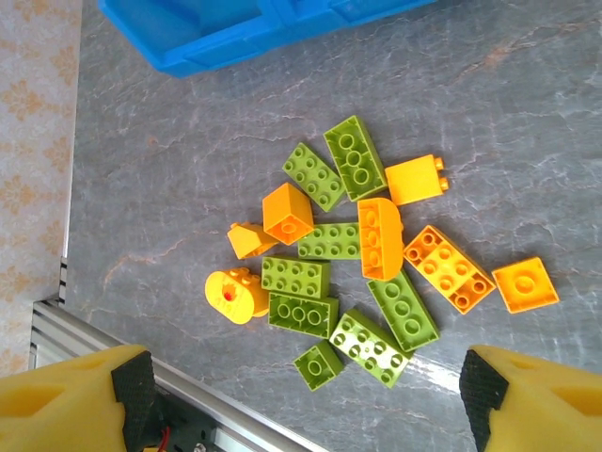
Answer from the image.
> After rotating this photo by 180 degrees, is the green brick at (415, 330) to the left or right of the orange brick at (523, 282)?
right
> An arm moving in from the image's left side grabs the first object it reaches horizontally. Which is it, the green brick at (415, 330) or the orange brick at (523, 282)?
the green brick
